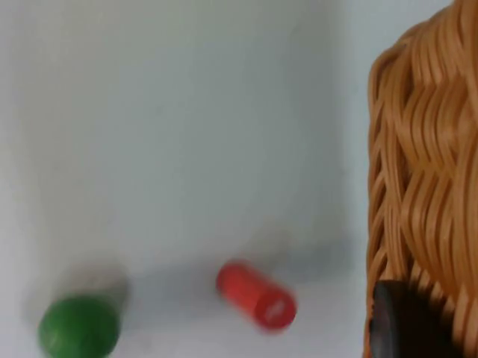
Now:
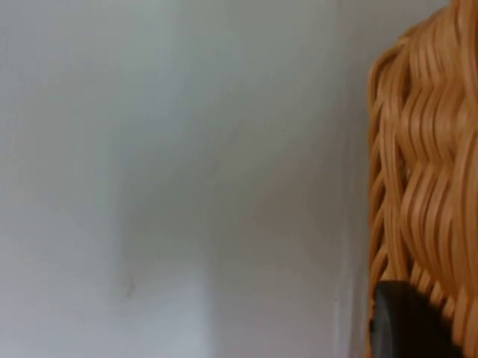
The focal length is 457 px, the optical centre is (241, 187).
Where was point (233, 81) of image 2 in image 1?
out of view
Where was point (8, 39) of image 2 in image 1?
out of view
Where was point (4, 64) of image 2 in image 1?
out of view
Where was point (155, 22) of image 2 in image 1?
out of view
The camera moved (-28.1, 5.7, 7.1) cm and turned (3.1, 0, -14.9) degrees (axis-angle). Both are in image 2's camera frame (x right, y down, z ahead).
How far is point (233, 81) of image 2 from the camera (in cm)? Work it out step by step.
Match in image 1: out of view, so can't triangulate
Depth ~ 14.1 cm
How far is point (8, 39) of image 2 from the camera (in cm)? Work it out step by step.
Match in image 1: out of view, so can't triangulate
Depth ~ 11.8 cm
